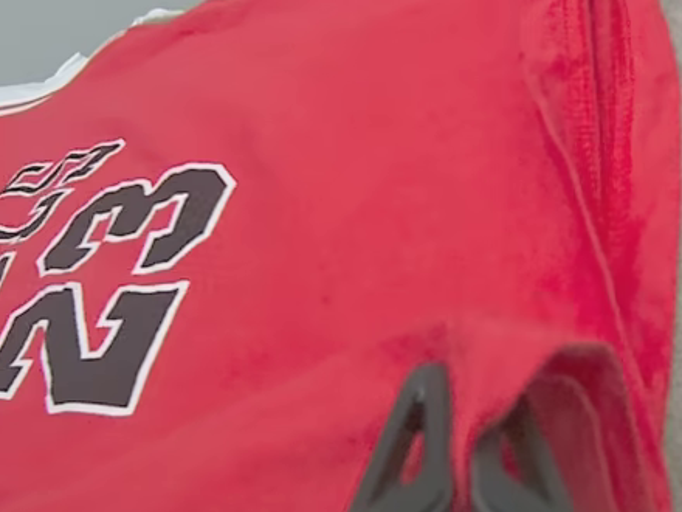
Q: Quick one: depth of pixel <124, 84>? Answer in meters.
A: The depth is 0.359 m.
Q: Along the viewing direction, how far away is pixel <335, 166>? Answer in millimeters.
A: Looks like 222 mm.
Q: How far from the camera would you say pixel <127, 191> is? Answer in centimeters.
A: The camera is 27.9 cm from pixel <127, 191>.
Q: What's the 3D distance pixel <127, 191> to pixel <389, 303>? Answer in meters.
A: Estimated: 0.136 m.
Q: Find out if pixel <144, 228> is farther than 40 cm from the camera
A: No.
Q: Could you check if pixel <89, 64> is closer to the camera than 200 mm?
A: No.
